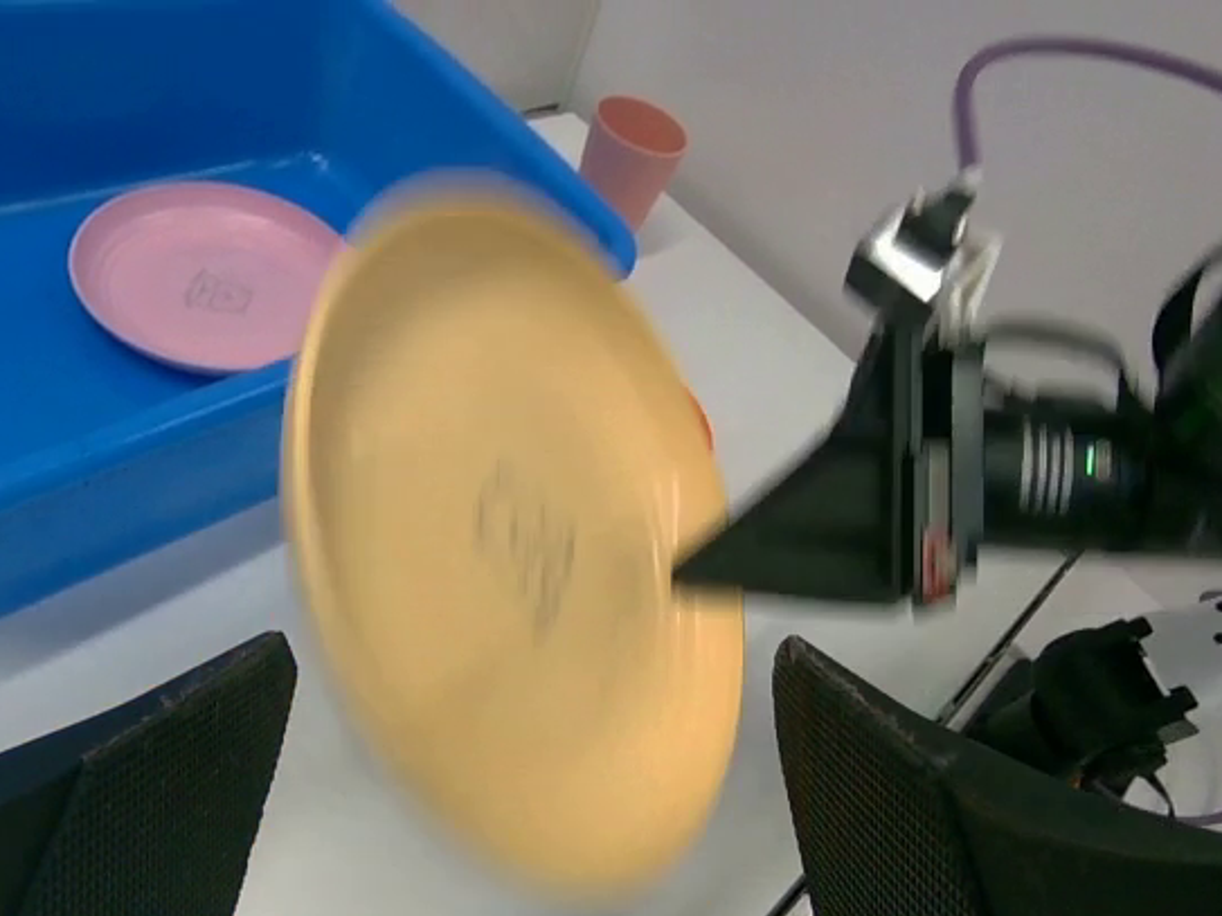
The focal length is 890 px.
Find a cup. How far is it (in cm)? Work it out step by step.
Pixel: (635, 147)
Edges: (588, 140), (668, 180)
Size in pixels = √((668 - 588)² + (180 - 140)²) = 89 px
Physical size ≈ 7.6 cm
Distance = focal length × physical size / size in pixels = 890 × 7.6 / 89 = 76.0 cm
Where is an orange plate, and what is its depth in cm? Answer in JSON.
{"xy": [500, 473], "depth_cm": 27.0}
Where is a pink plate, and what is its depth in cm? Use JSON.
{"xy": [205, 271], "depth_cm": 63.9}
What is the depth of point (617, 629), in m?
0.30
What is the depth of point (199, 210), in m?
0.67
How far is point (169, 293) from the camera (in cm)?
61.6
